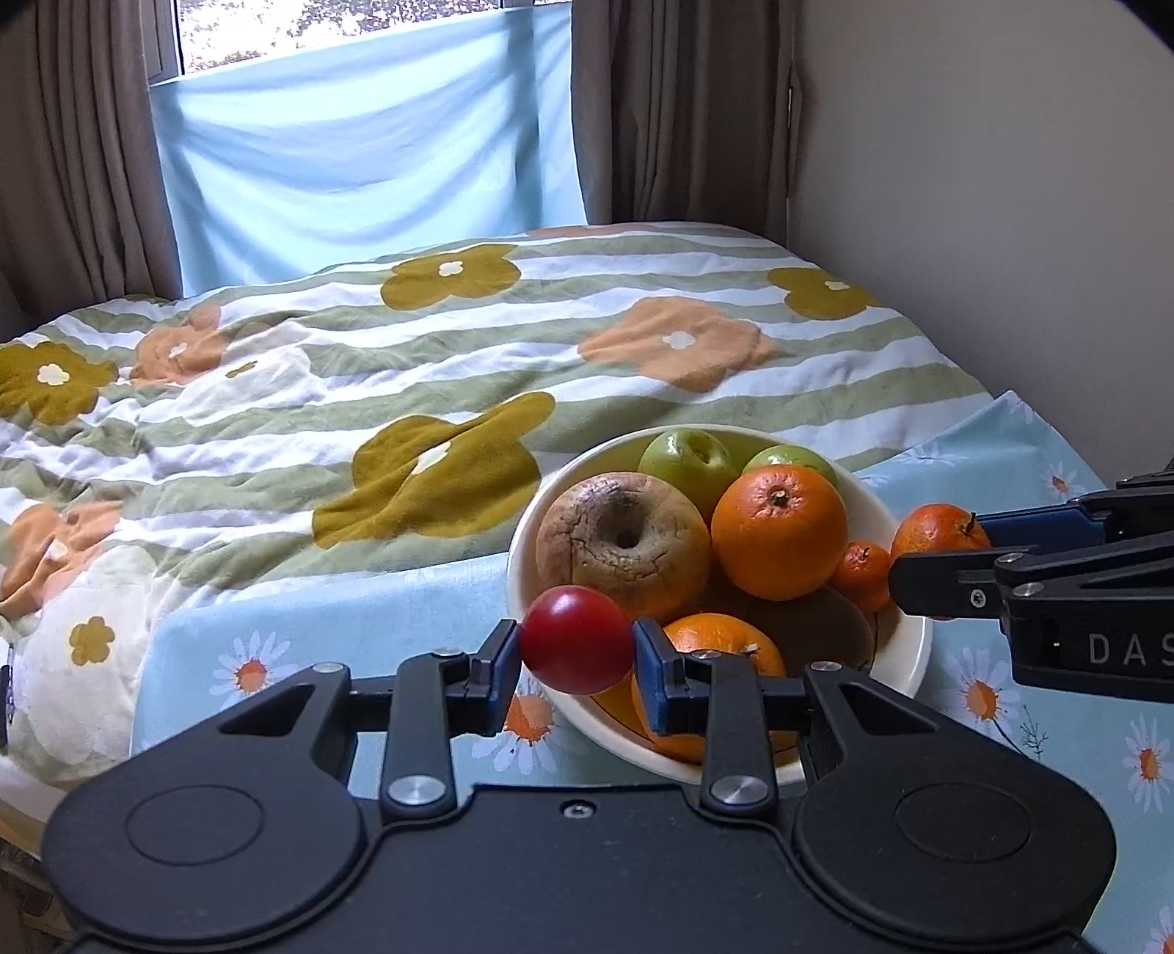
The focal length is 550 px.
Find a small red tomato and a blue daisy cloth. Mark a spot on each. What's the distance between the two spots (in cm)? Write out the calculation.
Small red tomato: pixel (577, 641), depth ≈ 13.6 cm
Blue daisy cloth: pixel (1004, 459), depth ≈ 33.4 cm
Gap across the image ≈ 34.6 cm
Depth gap = 33.4 - 13.6 = 19.8 cm
Straight-line distance = sqrt(gap across the image^2 + depth gap^2) = sqrt(34.6^2 + 19.8^2) = 39.9 cm
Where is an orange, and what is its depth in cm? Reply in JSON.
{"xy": [780, 521], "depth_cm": 19.7}
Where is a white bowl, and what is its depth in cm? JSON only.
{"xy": [899, 664], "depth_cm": 20.2}
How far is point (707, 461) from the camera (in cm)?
26.0
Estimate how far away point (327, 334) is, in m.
0.812
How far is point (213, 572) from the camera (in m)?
0.496
